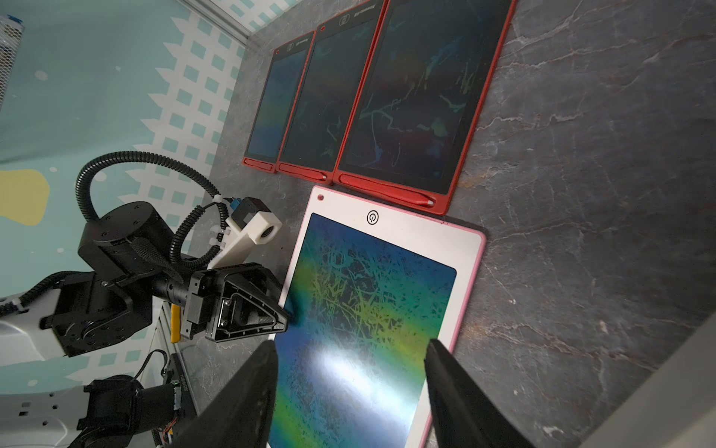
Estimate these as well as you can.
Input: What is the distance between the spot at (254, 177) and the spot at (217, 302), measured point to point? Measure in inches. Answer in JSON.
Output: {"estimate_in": 9.7}
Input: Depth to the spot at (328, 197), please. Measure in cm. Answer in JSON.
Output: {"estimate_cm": 29.8}
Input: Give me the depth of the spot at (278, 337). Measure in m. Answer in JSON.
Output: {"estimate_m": 0.314}
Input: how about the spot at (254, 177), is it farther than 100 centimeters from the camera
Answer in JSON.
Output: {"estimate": false}
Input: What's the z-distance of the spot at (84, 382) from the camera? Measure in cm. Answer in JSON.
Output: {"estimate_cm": 63.0}
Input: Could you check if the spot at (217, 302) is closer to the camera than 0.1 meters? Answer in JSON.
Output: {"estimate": false}
